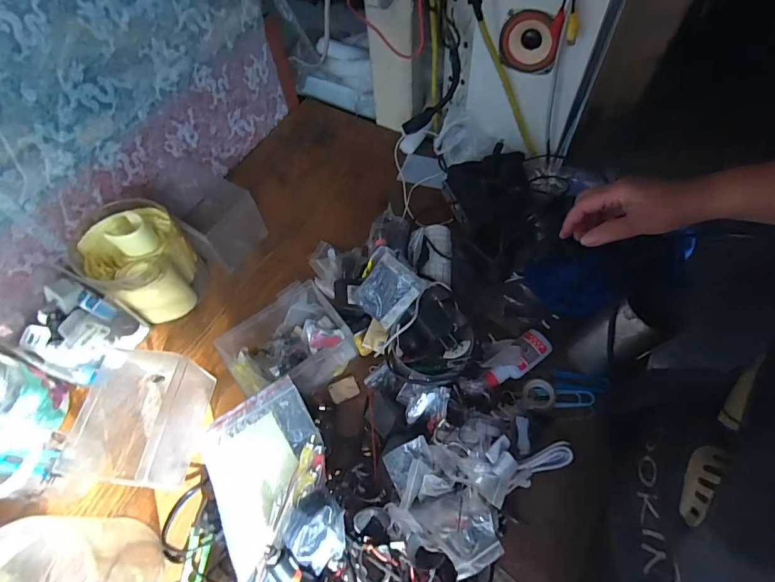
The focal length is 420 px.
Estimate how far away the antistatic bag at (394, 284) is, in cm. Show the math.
Endpoints: (408, 267), (366, 313)
Real size ≈ 7.8 cm
Size in the image = √((408 − 366)² + (313 − 267)²) = 62 px
Distance = focal length × real size ÷ size in the image = 420 × 7.8 ÷ 62 = 52.8 cm
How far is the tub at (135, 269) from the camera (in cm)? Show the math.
Endpoints: (81, 227), (198, 302)
Real size ≈ 19.2 cm
Size in the image = √((198 − 81)² + (302 − 227)²) = 139 px
Distance = focal length × real size ÷ size in the image = 420 × 19.2 ÷ 139 = 58.0 cm
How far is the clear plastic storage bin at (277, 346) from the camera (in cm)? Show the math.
Endpoints: (239, 387), (338, 313)
Real size ≈ 15.3 cm
Size in the image = √((338 − 239)² + (387 − 313)²) = 124 px
Distance = focal length × real size ÷ size in the image = 420 × 15.3 ÷ 124 = 51.8 cm
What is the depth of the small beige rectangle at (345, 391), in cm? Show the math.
Endpoints: (330, 396), (357, 384)
Real size ≈ 3.8 cm
Size in the image = √((357 − 330)² + (396 − 384)²) = 30 px
Distance = focal length × real size ÷ size in the image = 420 × 3.8 ÷ 30 = 53.2 cm
